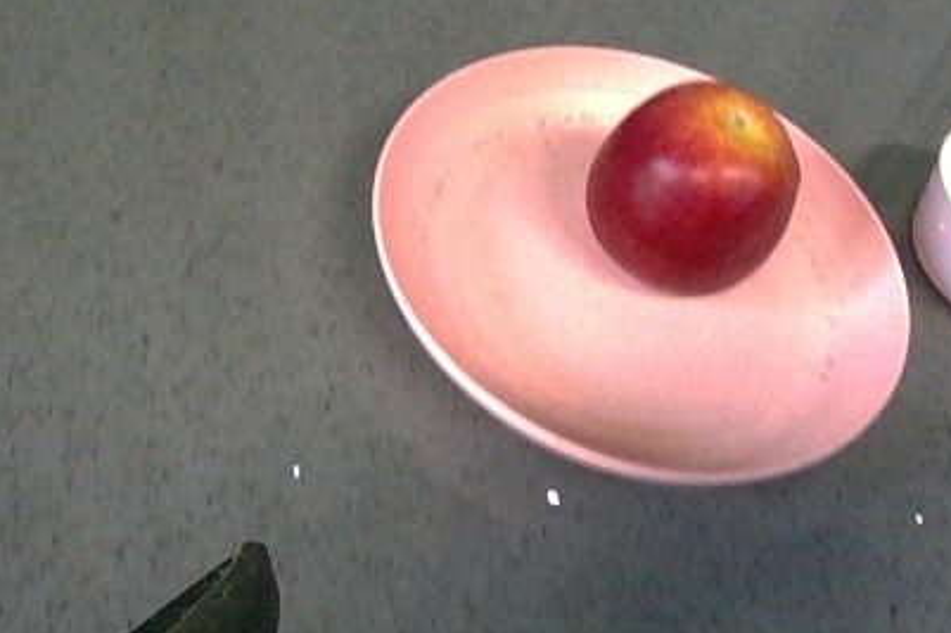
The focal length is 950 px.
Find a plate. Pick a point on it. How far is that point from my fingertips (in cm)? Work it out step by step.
Where the fingertips would meet: pixel (646, 585), depth ≈ 10.2 cm
Plate: pixel (745, 382), depth ≈ 36.8 cm
Forward = object depth - fingertip depth = 36.8 - 10.2 = 26.6 cm
Right of the fingertips ≈ 6.2 cm
Down from the fingertips ≈ -2.3 cm
Distance = √(forward² + right² + down²) = √(26.6² + 6.2² + (-2.3)²) = 27.4 cm
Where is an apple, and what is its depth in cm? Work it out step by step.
Location: (693, 181)
Opposite edges: (620, 263), (772, 110)
Size in pixels = √((772 - 620)² + (263 - 110)²) = 216 px
Actual size ≈ 8.2 cm
Distance = focal length × actual size / size in pixels = 950 × 8.2 / 216 = 36.1 cm
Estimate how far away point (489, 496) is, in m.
0.313
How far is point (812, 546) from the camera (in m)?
0.336
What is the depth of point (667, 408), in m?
0.351
